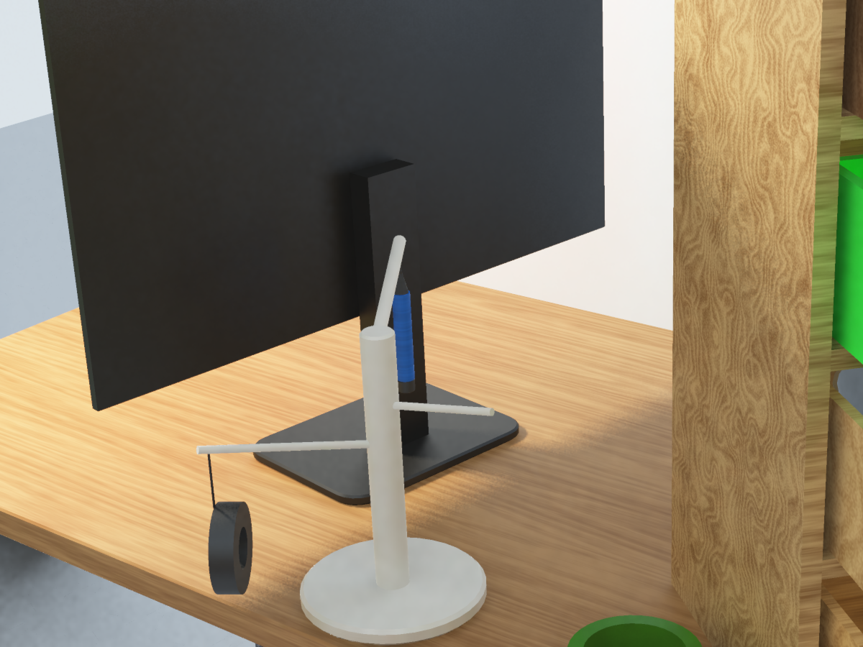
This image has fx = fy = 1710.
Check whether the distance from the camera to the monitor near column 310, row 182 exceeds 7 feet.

No.

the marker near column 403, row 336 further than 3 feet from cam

Yes.

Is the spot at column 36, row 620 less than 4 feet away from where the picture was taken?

No.

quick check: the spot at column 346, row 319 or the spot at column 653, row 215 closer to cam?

The spot at column 346, row 319.

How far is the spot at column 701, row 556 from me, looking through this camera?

Around 4.3 feet.

